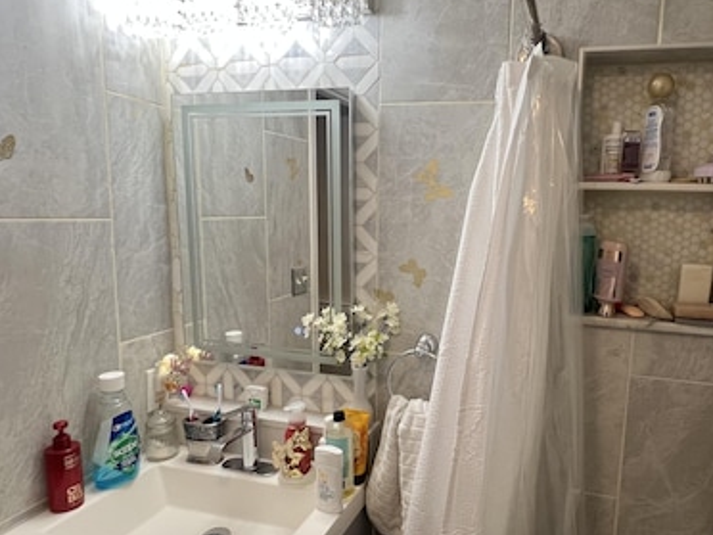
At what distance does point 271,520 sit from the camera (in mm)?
1272

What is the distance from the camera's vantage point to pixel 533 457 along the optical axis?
0.93 meters

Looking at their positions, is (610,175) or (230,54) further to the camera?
(230,54)

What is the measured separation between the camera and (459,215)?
45.5 inches

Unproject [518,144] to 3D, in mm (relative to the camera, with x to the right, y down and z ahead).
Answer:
(296, -221, 840)

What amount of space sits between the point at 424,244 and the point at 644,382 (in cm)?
61

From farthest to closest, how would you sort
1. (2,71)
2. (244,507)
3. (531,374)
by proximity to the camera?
1. (244,507)
2. (2,71)
3. (531,374)

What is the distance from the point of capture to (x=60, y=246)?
1.21m

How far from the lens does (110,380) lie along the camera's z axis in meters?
1.27

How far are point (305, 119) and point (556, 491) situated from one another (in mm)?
1052

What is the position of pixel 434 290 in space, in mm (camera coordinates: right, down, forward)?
(203, 58, 1199)

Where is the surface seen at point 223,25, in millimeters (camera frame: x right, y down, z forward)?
(-314, -610, 1353)

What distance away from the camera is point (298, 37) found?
1283mm

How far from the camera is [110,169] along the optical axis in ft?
4.32

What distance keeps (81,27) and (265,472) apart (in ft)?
3.64

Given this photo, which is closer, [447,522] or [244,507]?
[447,522]

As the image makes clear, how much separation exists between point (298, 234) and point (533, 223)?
655 mm

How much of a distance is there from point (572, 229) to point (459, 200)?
1.01 feet

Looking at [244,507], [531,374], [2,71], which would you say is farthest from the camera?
[244,507]

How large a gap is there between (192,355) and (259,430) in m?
0.28

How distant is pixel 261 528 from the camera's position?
1270 mm

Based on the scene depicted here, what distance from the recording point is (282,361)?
1.38 meters
